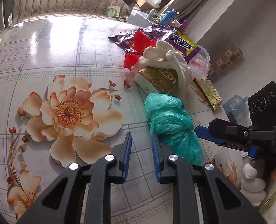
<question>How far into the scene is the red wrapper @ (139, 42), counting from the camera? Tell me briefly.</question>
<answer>Roughly 21.3 cm.</answer>
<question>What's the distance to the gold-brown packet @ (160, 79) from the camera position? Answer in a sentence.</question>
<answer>Its depth is about 17.3 cm.</answer>
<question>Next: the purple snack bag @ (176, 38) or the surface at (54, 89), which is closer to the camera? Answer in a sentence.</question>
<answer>The surface at (54, 89) sits closer.</answer>
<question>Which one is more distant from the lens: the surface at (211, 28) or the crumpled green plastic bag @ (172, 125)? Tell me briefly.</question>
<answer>Farther: the surface at (211, 28)</answer>
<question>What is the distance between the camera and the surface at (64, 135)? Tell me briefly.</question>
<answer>Depth: 10.9 cm.</answer>
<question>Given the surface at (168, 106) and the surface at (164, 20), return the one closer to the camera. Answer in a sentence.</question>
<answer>The surface at (168, 106) is closer.</answer>
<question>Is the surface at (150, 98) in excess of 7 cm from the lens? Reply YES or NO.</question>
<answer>YES</answer>
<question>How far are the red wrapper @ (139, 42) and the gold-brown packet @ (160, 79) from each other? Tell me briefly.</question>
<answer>Around 10.6 cm, point to point.</answer>
